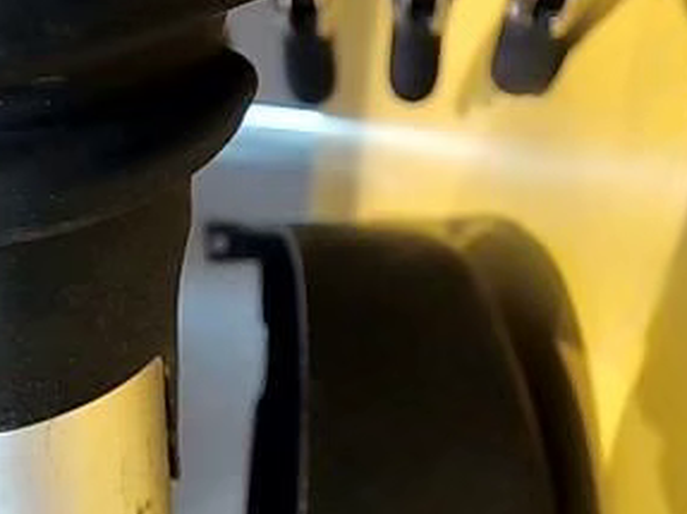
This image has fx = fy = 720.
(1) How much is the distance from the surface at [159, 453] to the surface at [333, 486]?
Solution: 0.077 m.
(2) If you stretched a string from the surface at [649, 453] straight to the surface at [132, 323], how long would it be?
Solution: 0.134 m.
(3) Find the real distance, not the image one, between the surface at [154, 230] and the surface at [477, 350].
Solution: 0.125 m.
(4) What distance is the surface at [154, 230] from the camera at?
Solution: 0.074 m.
